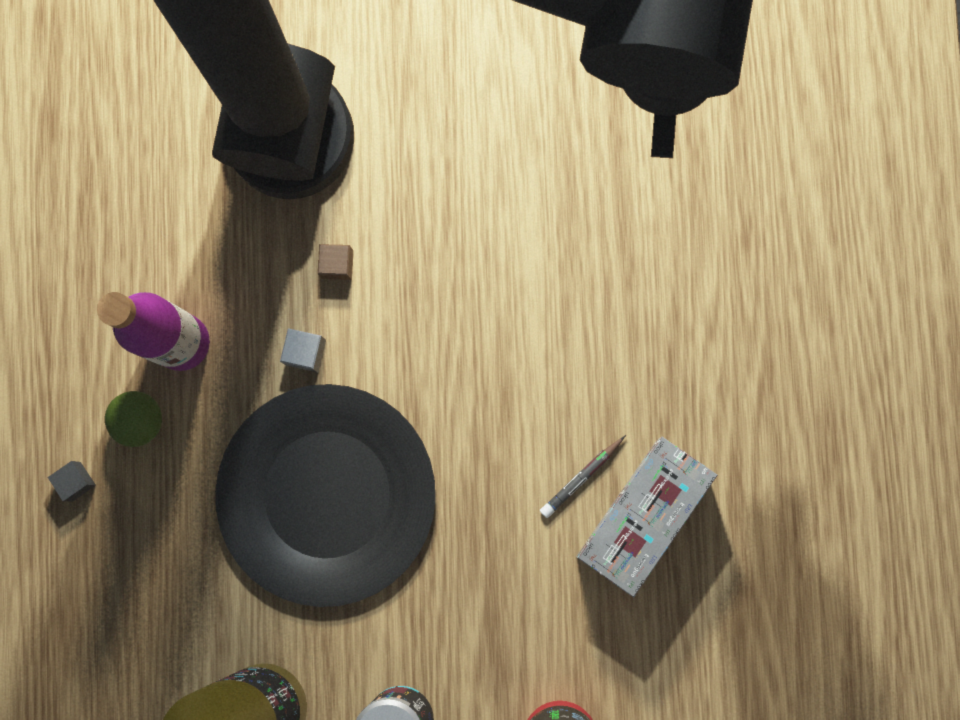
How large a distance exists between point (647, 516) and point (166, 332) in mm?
486

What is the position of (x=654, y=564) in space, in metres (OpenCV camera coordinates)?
(0.166, 0.194, 1.359)

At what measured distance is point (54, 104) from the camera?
1.524m

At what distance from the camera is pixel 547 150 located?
1492 millimetres

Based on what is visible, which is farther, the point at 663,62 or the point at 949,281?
the point at 949,281

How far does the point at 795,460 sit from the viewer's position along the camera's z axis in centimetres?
144.2

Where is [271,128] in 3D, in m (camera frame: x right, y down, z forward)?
(-0.194, -0.216, 1.334)

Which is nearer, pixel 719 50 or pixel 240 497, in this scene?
pixel 719 50

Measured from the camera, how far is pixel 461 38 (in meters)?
1.510

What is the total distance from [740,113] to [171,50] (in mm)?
604

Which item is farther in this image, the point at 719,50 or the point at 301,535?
the point at 301,535

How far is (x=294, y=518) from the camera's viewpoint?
1.457 metres

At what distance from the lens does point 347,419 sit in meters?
1.460

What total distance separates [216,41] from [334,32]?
1.465ft

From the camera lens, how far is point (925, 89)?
1.479 m

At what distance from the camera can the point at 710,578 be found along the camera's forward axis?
1.433 meters

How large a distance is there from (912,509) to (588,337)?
36.6 centimetres
